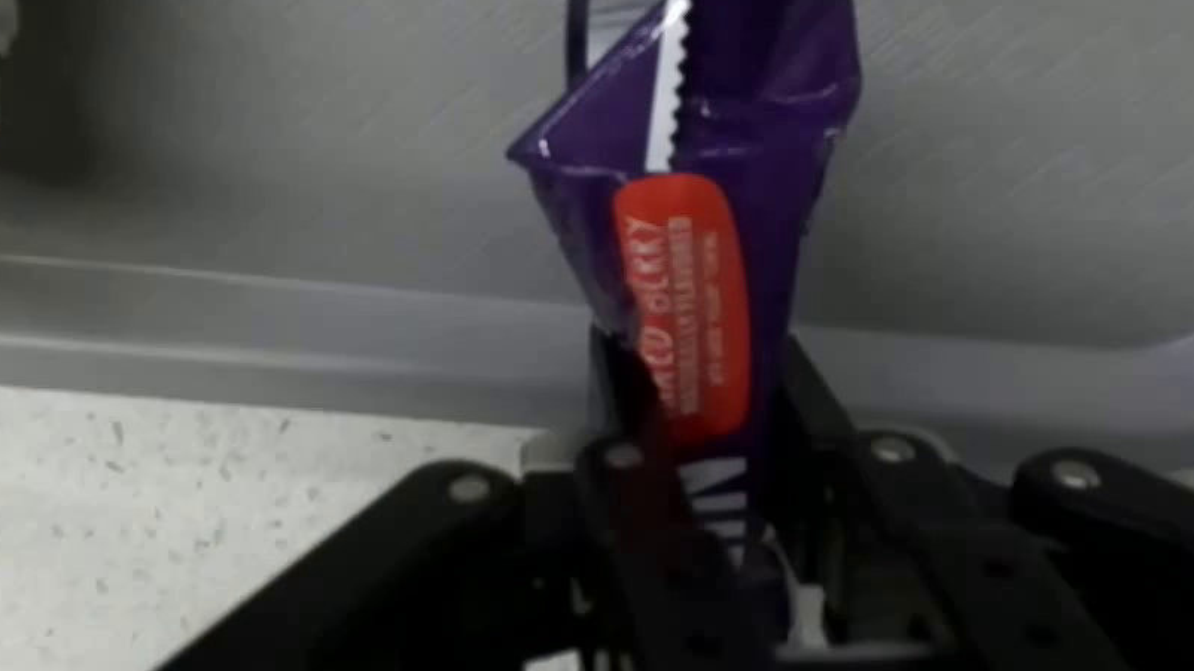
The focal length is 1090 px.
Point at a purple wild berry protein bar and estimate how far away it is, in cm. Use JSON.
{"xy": [678, 152], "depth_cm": 13.3}
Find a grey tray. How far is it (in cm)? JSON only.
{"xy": [1127, 246], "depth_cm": 21.8}
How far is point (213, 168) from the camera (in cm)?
20.9
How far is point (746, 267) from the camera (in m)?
0.139
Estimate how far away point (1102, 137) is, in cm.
21.0
